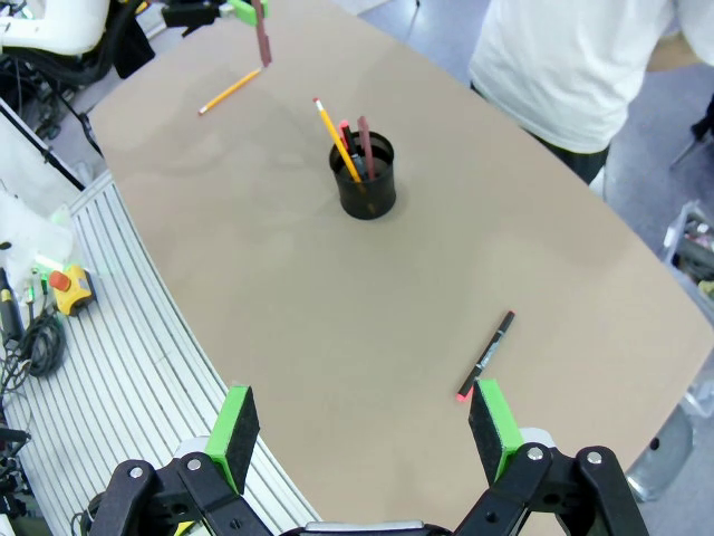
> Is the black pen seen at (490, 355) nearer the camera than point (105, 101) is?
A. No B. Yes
B
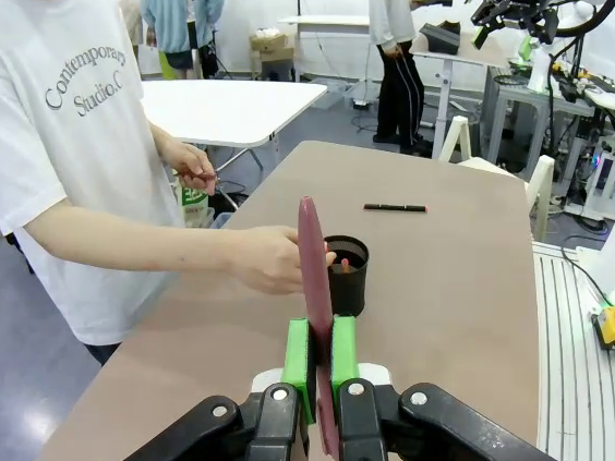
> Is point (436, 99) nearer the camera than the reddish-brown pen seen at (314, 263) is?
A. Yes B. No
B
